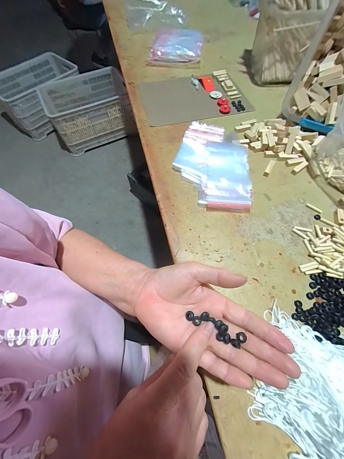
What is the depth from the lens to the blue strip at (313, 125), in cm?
41.5
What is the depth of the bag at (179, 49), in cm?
65.9
